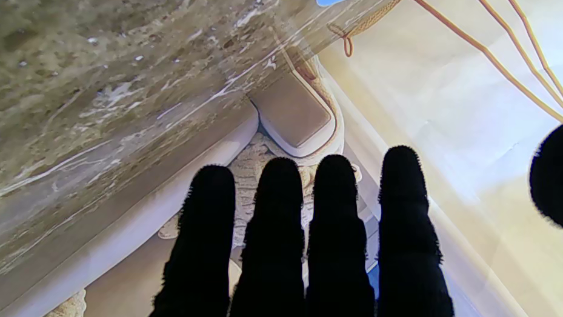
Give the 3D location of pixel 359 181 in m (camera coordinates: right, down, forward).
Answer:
(0.124, 0.036, 0.507)

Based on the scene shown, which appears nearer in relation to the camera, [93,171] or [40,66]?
[40,66]

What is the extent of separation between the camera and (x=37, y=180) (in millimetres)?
254

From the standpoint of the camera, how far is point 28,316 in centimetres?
51.9

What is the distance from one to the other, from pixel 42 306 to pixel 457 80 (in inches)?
28.89

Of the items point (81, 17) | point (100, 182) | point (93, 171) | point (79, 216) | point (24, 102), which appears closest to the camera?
point (81, 17)

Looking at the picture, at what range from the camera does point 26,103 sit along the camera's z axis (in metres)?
0.159

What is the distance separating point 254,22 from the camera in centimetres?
23.3

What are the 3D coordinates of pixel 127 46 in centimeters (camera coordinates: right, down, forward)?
(-7.1, -5.2, 16.6)

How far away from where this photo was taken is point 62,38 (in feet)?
0.439

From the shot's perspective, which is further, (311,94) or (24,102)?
(311,94)

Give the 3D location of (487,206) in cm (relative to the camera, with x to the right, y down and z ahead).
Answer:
(33.0, 7.7, 49.1)

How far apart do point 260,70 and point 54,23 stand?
26.3 cm

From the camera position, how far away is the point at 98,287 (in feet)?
1.741

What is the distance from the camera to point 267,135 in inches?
21.09

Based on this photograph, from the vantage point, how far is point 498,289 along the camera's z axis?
46.8 cm

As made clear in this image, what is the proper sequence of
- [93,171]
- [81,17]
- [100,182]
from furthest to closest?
[100,182] → [93,171] → [81,17]

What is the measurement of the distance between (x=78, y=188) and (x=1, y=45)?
0.861ft

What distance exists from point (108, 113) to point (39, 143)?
3.9 centimetres

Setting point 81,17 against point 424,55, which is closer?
point 81,17

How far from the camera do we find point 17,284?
51.3 cm

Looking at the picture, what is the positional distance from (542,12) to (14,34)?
2.470ft
